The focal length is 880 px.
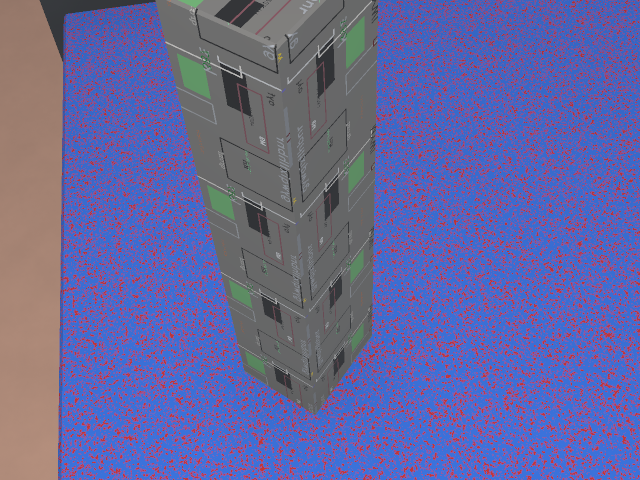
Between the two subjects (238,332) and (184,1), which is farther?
(238,332)

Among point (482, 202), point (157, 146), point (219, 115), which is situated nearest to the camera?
point (219, 115)

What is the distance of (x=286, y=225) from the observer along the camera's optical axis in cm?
25.8

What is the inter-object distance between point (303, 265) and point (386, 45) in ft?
0.815

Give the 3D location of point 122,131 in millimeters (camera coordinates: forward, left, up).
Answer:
(461, 103, 57)

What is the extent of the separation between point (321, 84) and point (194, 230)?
0.207m

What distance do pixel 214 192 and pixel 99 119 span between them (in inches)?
8.63

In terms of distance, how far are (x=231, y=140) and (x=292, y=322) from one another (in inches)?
3.48

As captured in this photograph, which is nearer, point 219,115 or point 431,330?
point 219,115

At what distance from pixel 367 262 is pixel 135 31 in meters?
0.249

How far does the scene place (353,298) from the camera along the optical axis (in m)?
0.336

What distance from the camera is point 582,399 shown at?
1.195 ft

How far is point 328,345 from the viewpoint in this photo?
0.336 meters

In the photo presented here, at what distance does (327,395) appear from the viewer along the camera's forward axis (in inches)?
14.42

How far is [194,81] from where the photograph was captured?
0.756ft

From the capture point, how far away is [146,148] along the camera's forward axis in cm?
45.3

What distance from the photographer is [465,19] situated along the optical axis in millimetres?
500

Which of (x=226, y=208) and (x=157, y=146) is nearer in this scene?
(x=226, y=208)

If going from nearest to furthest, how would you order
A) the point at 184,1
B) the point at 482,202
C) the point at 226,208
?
the point at 184,1, the point at 226,208, the point at 482,202

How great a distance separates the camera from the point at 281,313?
1.010 ft

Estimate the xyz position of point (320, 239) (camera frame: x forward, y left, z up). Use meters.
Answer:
(0.277, 0.000, 0.000)

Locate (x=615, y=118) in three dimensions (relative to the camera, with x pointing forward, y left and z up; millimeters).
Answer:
(453, -152, 62)

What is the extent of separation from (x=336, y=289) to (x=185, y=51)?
4.68 inches
